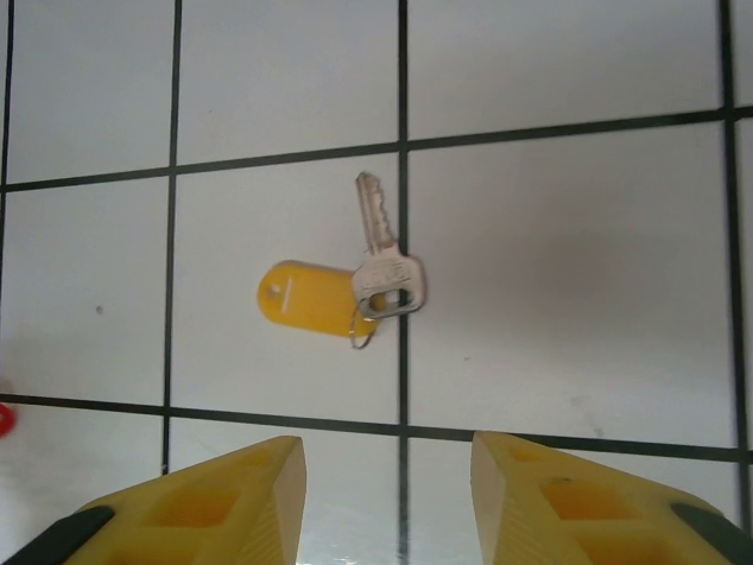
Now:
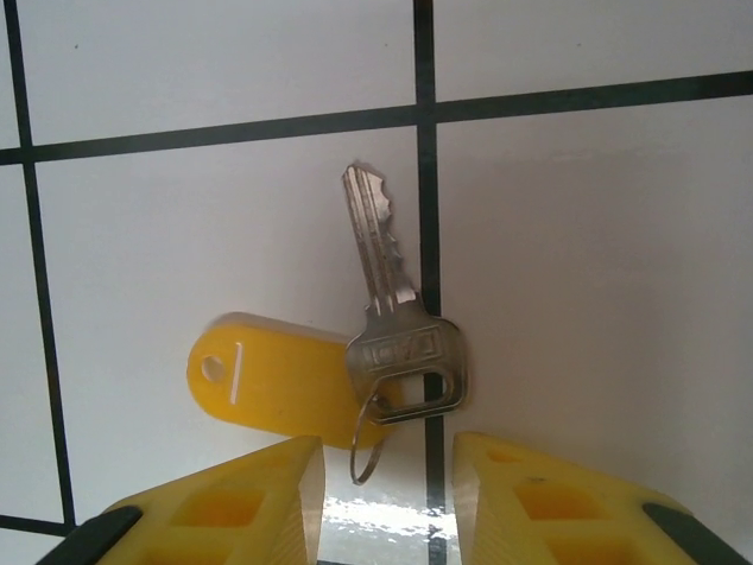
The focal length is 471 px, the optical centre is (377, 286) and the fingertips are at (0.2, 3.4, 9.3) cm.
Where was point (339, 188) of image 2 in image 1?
[353, 186]
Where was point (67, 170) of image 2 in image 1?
[195, 179]
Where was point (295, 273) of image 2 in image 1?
[325, 235]
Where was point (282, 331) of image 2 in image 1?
[316, 269]
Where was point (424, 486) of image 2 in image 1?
[398, 360]
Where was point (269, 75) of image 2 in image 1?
[316, 125]
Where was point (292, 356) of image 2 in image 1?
[321, 283]
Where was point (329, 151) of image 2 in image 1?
[348, 166]
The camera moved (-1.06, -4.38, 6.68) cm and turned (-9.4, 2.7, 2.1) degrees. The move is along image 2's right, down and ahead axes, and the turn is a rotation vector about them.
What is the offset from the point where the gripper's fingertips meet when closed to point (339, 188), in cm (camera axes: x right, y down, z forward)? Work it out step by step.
In image 1: (353, 186)
Lens distortion: small
With the camera's turn undone = (353, 186) rotated by (9.4, -2.7, -2.1) degrees = (324, 102)
Shift in y = 102 - 188 = -86 px
Pixels from centre = 102 - 286 = -184 px
Depth = (focal length * move down - pixels from centre * move ahead) / shift = (471 * (-4.38) - (-184) * 6.68) / (-86) = (-2062.98 - (-1229.12)) / (-86) = -833.86 / (-86) = 9.7 cm
Right of the camera = (x - centre x) * depth / focal length = (339 - 377) * 9.7 / 471 = -0.8 cm
Down from the camera = (y - centre y) * depth / focal length = (188 - 286) * 9.7 / 471 = -2.0 cm
Offset = (right, down, depth) - fingertips = (-0.8, -2.0, 9.7) - (0.2, 3.4, 9.3) = (-1.0, -5.4, 0.4) cm
Is that point where the fingertips would close? no
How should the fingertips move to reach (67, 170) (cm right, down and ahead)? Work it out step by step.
In image 1: (195, 179)
Lens distortion: small
With the camera's turn undone = (195, 179) rotated by (9.4, -2.7, -2.1) degrees = (153, 98)
Shift in x = 153 - 67 = 86 px
Pixels from centre = 153 - 377 = -224 px
Depth = (focal length * move right - pixels from centre * move ahead) / shift = (471 * (-1.06) - (-224) * 6.68) / 86 = (-499.26 - (-1496.32)) / 86 = 997.06 / 86 = 11.6 cm
Right of the camera: about -7.8 cm
Down from the camera: about -2.9 cm
Offset = (right, down, depth) - fingertips = (-7.8, -2.9, 11.6) - (0.2, 3.4, 9.3) = (-8.0, -6.3, 2.3) cm
Is that point where the fingertips would close? no
